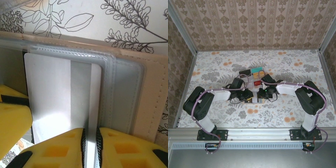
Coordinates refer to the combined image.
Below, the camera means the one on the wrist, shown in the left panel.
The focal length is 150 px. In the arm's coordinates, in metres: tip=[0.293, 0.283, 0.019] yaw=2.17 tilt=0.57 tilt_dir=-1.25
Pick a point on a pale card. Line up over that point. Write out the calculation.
Pale card: at (59, 93)
Spot straight below the gripper: (91, 133)
Offset right in the picture ≈ -0.022 m
Offset up in the picture ≈ 0.025 m
Picture right, in the arm's axes = (cos(yaw), sin(yaw)) = (cos(2.17), sin(2.17)) = (-0.564, 0.826)
Picture up, in the arm's axes = (-sin(yaw), cos(yaw)) = (-0.826, -0.564)
Move = offset right × picture right + offset up × picture up = -0.022 × (-0.564, 0.826) + 0.025 × (-0.826, -0.564) = (-0.008, -0.032) m
New position = tip + move = (0.293, 0.283) + (-0.008, -0.032) = (0.285, 0.251) m
Distance to move = √((-0.008)² + (-0.032)²) = 0.033 m
Lined up before moving (within 0.02 m)? 0.033 ≥ 0.02, so no
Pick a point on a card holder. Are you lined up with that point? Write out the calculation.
Card holder: at (155, 97)
Spot straight below the gripper: (91, 133)
Offset right in the picture ≈ 0.034 m
Offset up in the picture ≈ 0.031 m
Picture right, in the arm's axes = (cos(yaw), sin(yaw)) = (cos(2.17), sin(2.17)) = (-0.564, 0.826)
Picture up, in the arm's axes = (-sin(yaw), cos(yaw)) = (-0.826, -0.564)
Move = offset right × picture right + offset up × picture up = 0.034 × (-0.564, 0.826) + 0.031 × (-0.826, -0.564) = (-0.045, 0.011) m
New position = tip + move = (0.293, 0.283) + (-0.045, 0.011) = (0.248, 0.294) m
Distance to move = √((-0.045)² + 0.011²) = 0.046 m
Lined up (within 0.02 m)? 0.046 ≥ 0.02, so no
